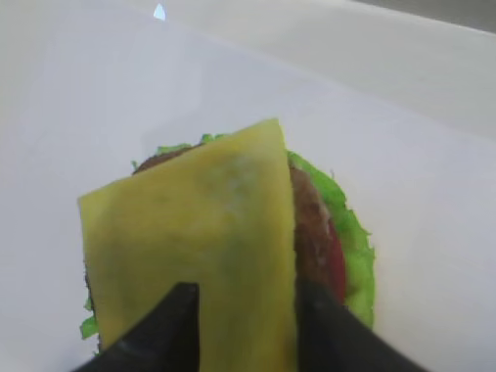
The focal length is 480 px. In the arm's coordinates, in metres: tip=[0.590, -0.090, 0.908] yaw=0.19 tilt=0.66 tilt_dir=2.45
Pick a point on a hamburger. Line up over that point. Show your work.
Hamburger: at (231, 214)
Spot straight below the gripper: (279, 312)
Error right in the picture ≈ -0.017 m
Error up in the picture ≈ 0.031 m
Picture right, in the arm's axes = (cos(yaw), sin(yaw)) = (cos(0.19), sin(0.19)) = (0.982, 0.189)
Picture up, in the arm's axes = (-sin(yaw), cos(yaw)) = (-0.189, 0.982)
Move = error right * picture right + error up * picture up = -0.017 * (0.982, 0.189) + 0.031 * (-0.189, 0.982) = (-0.023, 0.027) m
Goal = tip + move = (0.590, -0.090) + (-0.023, 0.027) = (0.567, -0.063) m
Distance to move = sqrt((-0.023)^2 + 0.027^2) = 0.035 m
Lined up before the move (within 0.02 m)? 0.035 >= 0.02, so no
